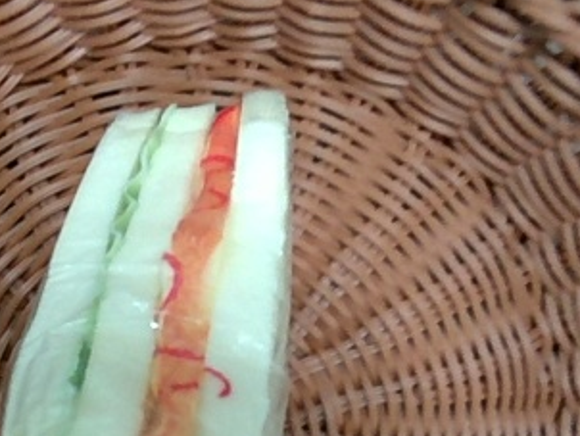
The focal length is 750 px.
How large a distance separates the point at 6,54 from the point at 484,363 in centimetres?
15.9

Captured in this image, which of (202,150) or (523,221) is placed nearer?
(202,150)

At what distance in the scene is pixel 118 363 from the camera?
0.135 metres

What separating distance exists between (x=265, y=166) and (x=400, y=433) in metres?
0.100

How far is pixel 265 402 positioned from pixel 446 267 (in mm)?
100

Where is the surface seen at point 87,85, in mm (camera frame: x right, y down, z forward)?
(-58, -37, 212)

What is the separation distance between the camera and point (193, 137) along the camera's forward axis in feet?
0.570

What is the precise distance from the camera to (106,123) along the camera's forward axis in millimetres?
212

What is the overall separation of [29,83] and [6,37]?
0.017 meters

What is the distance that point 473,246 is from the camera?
0.223 meters

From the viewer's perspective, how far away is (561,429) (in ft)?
0.745

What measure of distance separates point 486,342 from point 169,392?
118mm

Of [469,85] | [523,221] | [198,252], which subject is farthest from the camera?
[523,221]

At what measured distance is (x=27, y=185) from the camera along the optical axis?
0.210 m

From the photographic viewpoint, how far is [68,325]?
0.141 metres

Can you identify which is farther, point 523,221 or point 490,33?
point 523,221

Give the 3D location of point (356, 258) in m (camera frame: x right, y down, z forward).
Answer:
(0.018, 0.012, 0.219)

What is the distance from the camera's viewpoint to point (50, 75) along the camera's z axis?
0.208 meters

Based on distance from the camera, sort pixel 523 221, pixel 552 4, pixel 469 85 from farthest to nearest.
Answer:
pixel 523 221 → pixel 469 85 → pixel 552 4

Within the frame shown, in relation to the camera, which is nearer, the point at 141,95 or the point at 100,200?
the point at 100,200

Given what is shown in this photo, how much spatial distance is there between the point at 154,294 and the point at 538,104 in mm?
110

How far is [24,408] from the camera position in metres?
0.131

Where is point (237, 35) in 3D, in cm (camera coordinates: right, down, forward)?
(-1.5, -4.9, 21.0)
